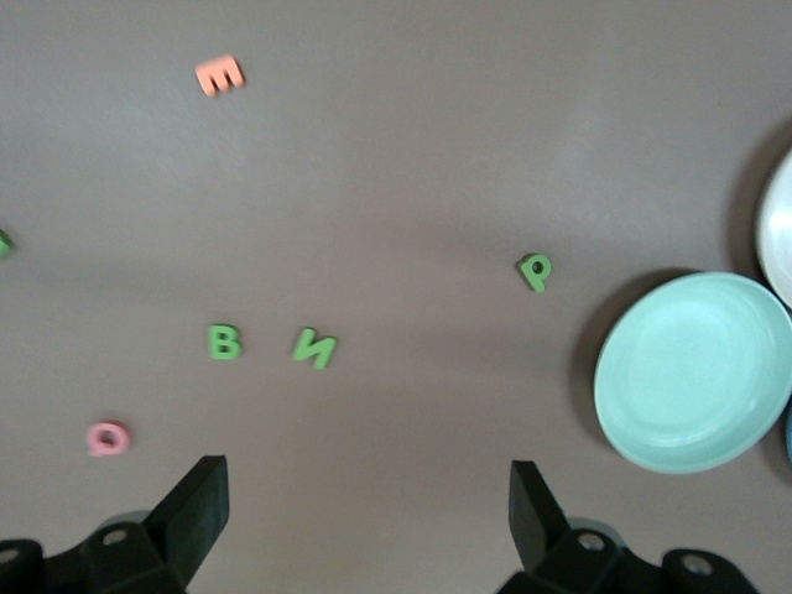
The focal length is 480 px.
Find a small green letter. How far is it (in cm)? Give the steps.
Position in the image: (224, 337)
Opposite edges: (208, 342), (239, 342)
Size in the image = 239 − 208 = 31 px
True size ≈ 2.8 cm
Distance = focal length × true size ÷ size in the image = 480 × 2.8 ÷ 31 = 43.4 cm
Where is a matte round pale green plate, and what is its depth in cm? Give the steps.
Position in the image: (694, 378)
Opposite edges: (692, 275), (692, 472)
Size in the image = 472 − 275 = 197 px
True size ≈ 20.0 cm
Distance = focal length × true size ÷ size in the image = 480 × 20.0 ÷ 197 = 48.7 cm
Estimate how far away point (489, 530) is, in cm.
51.7
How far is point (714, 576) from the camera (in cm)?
9.2
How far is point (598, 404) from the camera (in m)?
0.46
